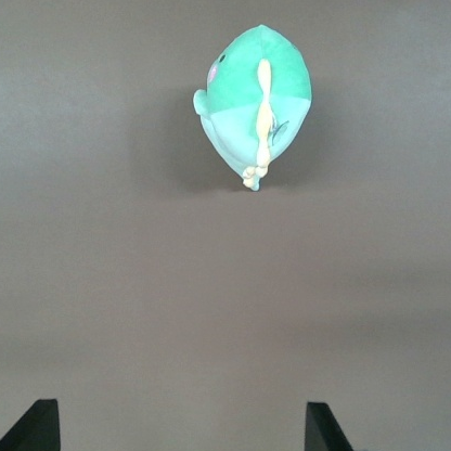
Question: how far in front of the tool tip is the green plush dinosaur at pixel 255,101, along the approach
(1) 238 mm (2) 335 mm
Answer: 1

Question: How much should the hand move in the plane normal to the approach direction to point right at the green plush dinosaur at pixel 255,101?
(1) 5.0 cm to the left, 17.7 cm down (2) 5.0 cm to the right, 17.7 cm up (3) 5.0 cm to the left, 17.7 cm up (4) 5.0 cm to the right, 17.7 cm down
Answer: 2

